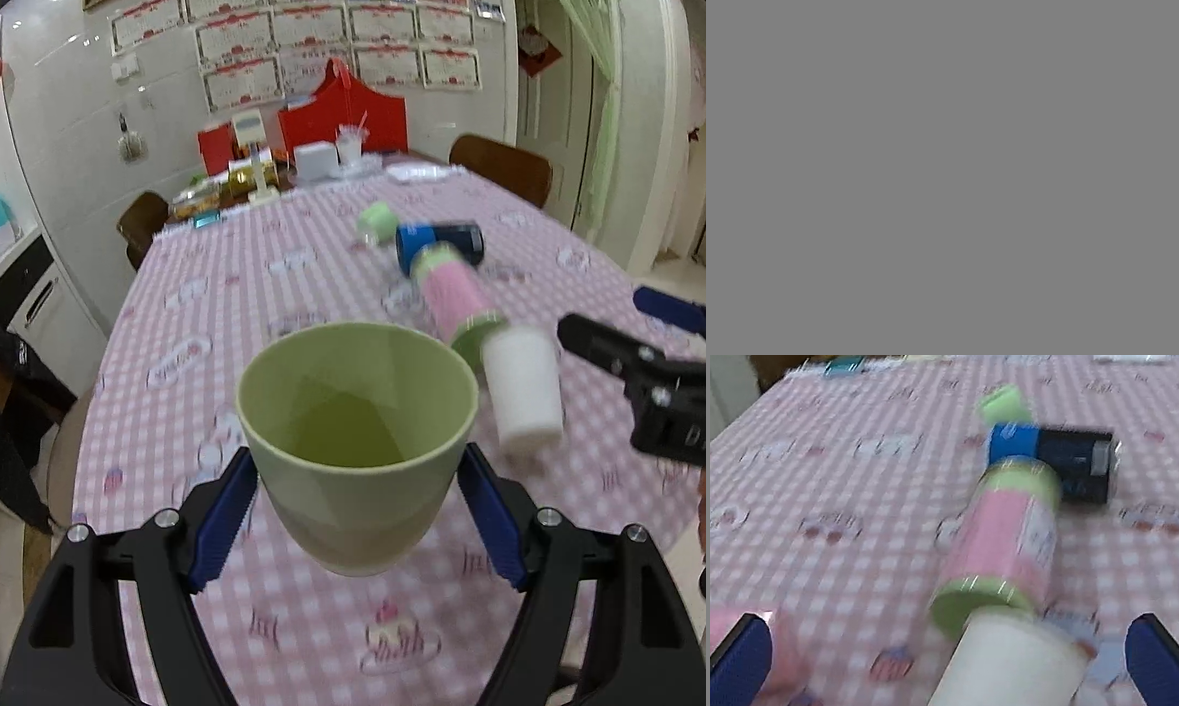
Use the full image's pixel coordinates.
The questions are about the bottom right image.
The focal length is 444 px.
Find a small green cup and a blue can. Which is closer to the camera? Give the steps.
Small green cup: at (1000, 405), depth ≈ 46.9 cm
Blue can: at (1053, 457), depth ≈ 35.9 cm
Compare the depths: 35.9 < 46.9
Answer: blue can
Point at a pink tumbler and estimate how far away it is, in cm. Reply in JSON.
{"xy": [1010, 546], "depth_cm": 25.9}
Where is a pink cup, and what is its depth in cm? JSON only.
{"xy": [782, 649], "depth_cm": 24.4}
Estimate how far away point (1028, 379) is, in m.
0.66
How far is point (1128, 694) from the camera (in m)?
0.23
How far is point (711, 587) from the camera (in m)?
0.35
